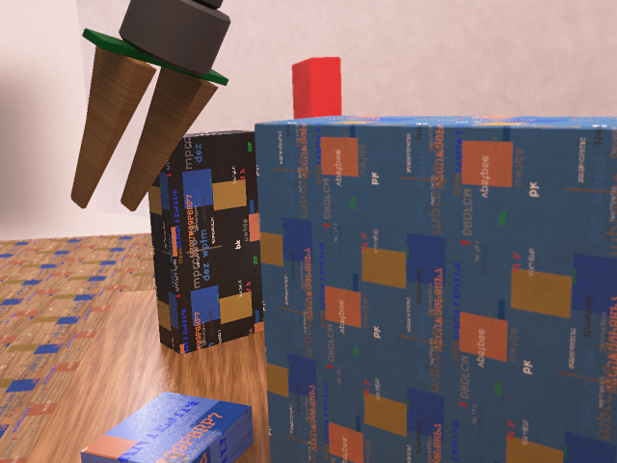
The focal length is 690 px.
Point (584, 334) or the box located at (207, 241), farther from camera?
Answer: I think the box located at (207, 241).
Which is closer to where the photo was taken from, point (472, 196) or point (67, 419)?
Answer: Point (472, 196), by the look of it.
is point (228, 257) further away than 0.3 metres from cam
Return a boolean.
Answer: true
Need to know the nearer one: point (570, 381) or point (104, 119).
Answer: Point (570, 381).
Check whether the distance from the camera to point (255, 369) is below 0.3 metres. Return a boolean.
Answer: false
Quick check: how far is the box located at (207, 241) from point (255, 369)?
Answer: Straight line: 0.121 metres.
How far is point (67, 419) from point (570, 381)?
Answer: Estimated: 0.377 metres.
